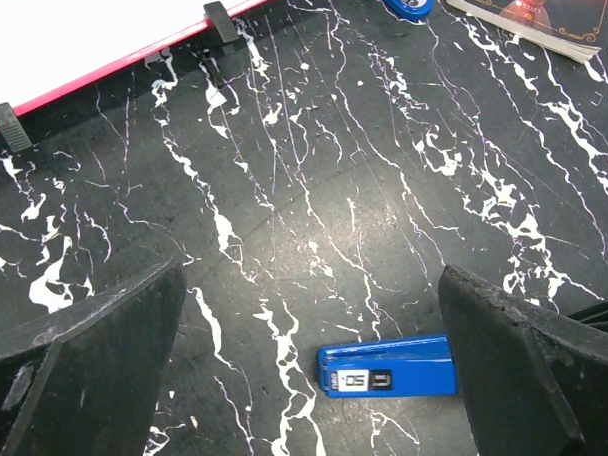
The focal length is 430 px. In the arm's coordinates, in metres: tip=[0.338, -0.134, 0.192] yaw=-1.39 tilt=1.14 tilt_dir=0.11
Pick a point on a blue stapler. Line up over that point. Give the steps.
Blue stapler: at (392, 368)
Where the gripper would land: (276, 304)
Gap right in the picture ~ 0.071 m
Gap up in the picture ~ -0.042 m
Picture right, in the arm's axes = (cos(yaw), sin(yaw)) = (cos(-1.39), sin(-1.39)) = (0.180, -0.984)
Picture up, in the arm's axes = (-sin(yaw), cos(yaw)) = (0.984, 0.180)
Move = gap right * picture right + gap up * picture up = 0.071 * (0.180, -0.984) + (-0.042) * (0.984, 0.180) = (-0.029, -0.077) m
New position = tip + move = (0.338, -0.134) + (-0.029, -0.077) = (0.309, -0.211) m
Length of the move = sqrt((-0.029)**2 + (-0.077)**2) = 0.082 m
Already lined up (within 0.02 m)? 0.082 >= 0.02, so no
